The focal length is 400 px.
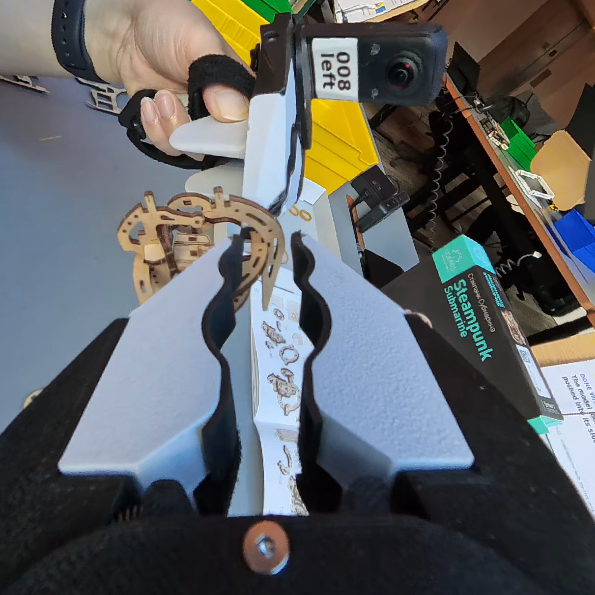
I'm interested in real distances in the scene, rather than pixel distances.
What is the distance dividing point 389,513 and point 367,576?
0.01 metres

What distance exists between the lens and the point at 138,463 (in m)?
0.06

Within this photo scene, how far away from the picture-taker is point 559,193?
1.94 metres

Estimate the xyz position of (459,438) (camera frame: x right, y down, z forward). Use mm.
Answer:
(27, 24, 71)

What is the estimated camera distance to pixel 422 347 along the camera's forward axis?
3.50 inches

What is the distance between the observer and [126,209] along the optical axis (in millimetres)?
370

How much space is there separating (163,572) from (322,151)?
1.828ft

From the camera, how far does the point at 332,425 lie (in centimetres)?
7.2

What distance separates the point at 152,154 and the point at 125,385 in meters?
0.21

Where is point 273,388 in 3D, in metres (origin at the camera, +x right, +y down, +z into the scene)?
(-0.024, 0.083, 0.375)

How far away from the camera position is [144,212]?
13.1 centimetres

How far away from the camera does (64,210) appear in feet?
1.07

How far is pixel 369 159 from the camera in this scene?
1.907 feet

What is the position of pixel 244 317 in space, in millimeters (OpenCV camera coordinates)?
(-56, 19, 408)

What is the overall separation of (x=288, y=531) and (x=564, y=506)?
41 millimetres

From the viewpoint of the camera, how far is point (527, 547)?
2.28 inches
